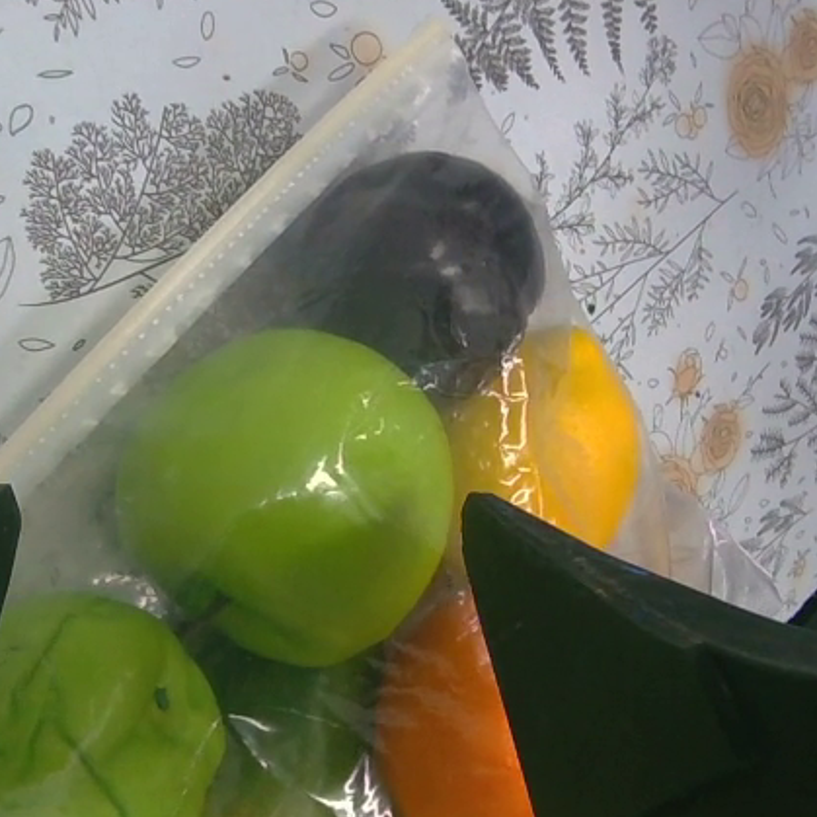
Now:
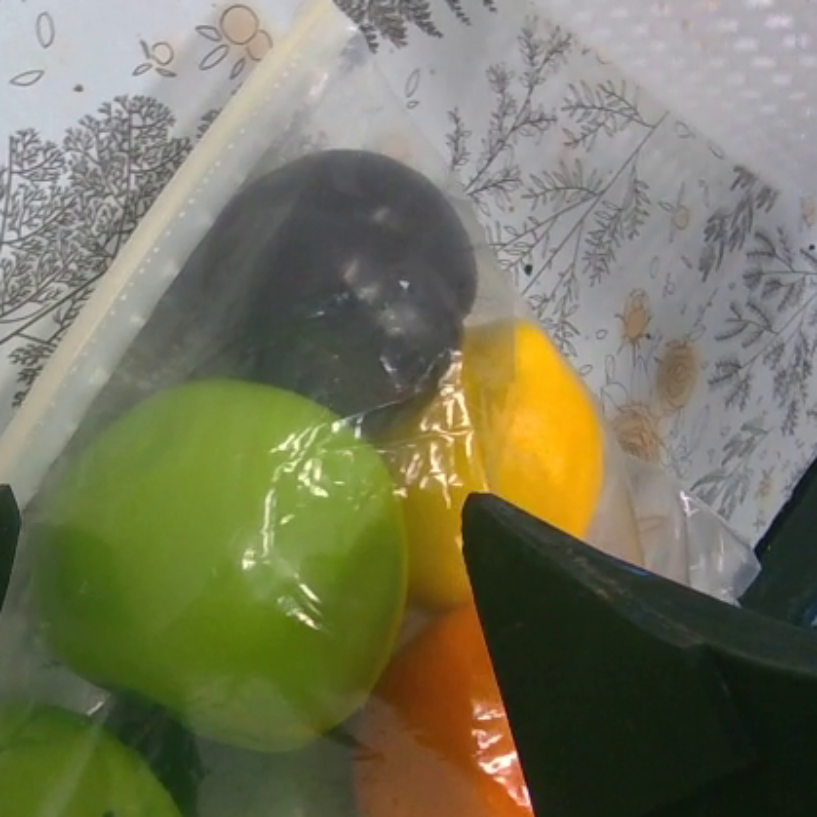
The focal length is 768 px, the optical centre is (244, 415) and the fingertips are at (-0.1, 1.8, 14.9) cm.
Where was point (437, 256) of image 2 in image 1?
[514, 251]
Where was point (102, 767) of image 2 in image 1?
[160, 649]
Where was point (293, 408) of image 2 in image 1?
[370, 356]
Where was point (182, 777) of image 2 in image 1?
[228, 674]
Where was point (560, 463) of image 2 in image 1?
[604, 457]
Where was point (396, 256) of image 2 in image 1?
[479, 243]
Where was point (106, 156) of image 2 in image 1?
[239, 138]
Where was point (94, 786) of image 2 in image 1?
[151, 663]
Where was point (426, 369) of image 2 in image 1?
[491, 342]
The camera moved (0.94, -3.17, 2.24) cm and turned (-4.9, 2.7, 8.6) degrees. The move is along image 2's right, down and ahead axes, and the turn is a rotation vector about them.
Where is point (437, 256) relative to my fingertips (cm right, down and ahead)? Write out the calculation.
In image 1: (514, 251)
Lens distortion: small
Without the rotation = (514, 251) rotated by (4.9, -2.7, -8.6) degrees = (448, 147)
Shift in y = 147 - 256 = -109 px
Pixels from centre = 147 - 415 = -268 px
Depth = (focal length * move down - pixels from centre * move ahead) / shift = (768 * (-3.17) - (-268) * 2.24) / (-109) = (-2434.56 - (-600.32)) / (-109) = -1834.24 / (-109) = 16.8 cm
Right of the camera = (x - centre x) * depth / focal length = (437 - 244) * 16.8 / 768 = 4.2 cm
Down from the camera = (y - centre y) * depth / focal length = (256 - 415) * 16.8 / 768 = -3.5 cm
From the fingertips = (right, down, depth) - fingertips = (4.2, -3.5, 16.8) - (-0.1, 1.8, 14.9) = (4.3, -5.3, 1.9) cm
Between the fingers? no
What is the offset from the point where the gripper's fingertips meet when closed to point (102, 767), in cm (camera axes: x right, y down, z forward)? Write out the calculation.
In image 1: (160, 649)
Lens distortion: small
Without the rotation = (160, 649) rotated by (4.9, -2.7, -8.6) degrees = (156, 592)
Shift in y = 592 - 767 = -175 px
Pixels from centre = 592 - 415 = 177 px
Depth = (focal length * move down - pixels from centre * move ahead) / shift = (768 * (-3.17) - 177 * 2.24) / (-175) = (-2434.56 - 396.48) / (-175) = -2831.04 / (-175) = 16.2 cm
Right of the camera = (x - centre x) * depth / focal length = (102 - 244) * 16.2 / 768 = -3.0 cm
Down from the camera = (y - centre y) * depth / focal length = (767 - 415) * 16.2 / 768 = 7.4 cm
From the fingertips = (right, down, depth) - fingertips = (-3.0, 7.4, 16.2) - (-0.1, 1.8, 14.9) = (-2.9, 5.6, 1.3) cm
Between the fingers? no
